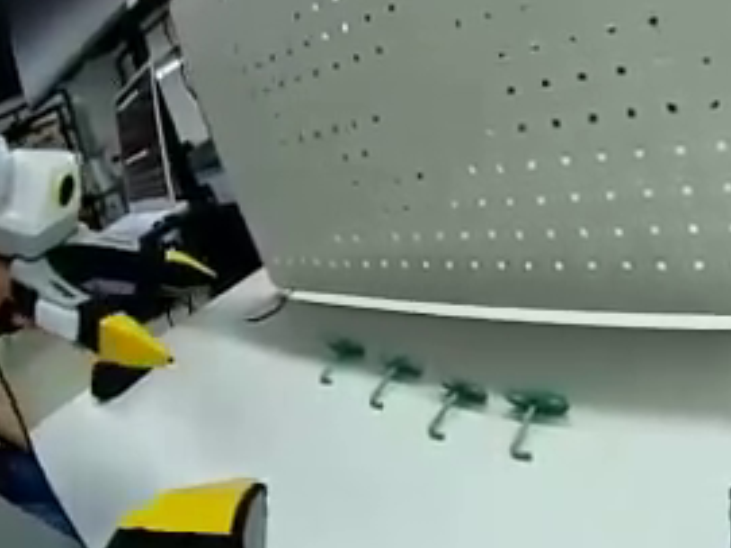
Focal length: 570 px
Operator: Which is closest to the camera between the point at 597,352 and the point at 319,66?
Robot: the point at 597,352
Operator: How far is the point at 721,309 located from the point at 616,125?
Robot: 14.0 cm
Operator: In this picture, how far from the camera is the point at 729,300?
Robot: 30.9 cm
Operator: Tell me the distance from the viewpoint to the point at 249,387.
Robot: 51.5 cm
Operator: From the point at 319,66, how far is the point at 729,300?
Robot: 36.3 cm
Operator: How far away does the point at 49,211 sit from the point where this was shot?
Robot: 35.3 cm
